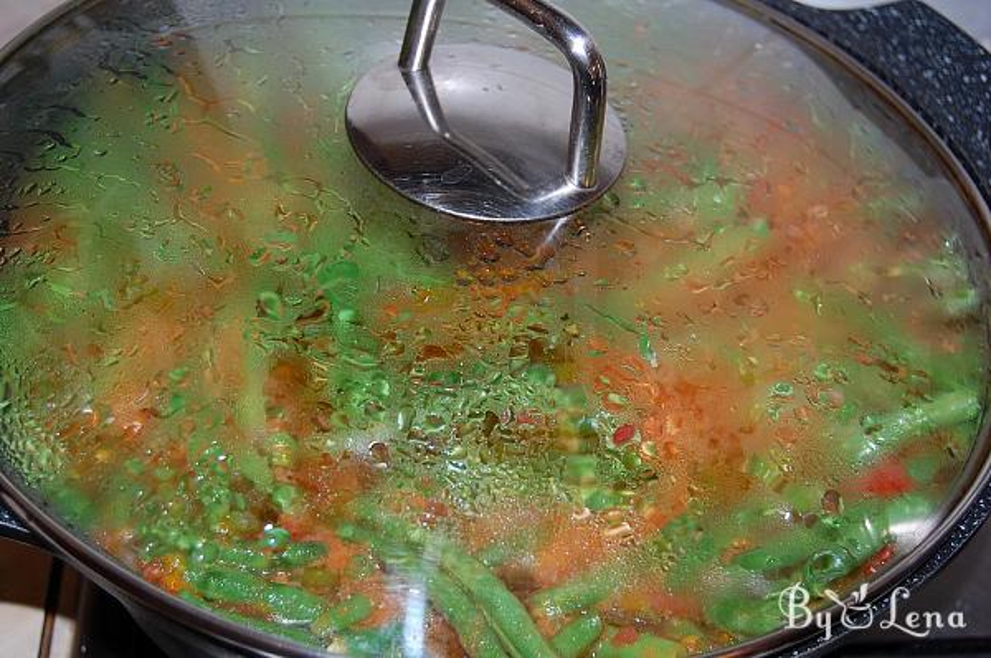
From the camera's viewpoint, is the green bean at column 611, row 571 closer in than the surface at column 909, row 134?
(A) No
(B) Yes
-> (B)
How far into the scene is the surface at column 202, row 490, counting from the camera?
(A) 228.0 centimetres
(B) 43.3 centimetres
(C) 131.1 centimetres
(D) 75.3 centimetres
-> (B)
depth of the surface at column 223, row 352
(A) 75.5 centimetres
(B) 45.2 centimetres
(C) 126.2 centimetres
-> (B)
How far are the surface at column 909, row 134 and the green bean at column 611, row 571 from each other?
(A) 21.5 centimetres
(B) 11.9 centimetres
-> (A)
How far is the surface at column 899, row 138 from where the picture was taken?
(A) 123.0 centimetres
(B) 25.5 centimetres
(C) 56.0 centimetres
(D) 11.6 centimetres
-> (C)
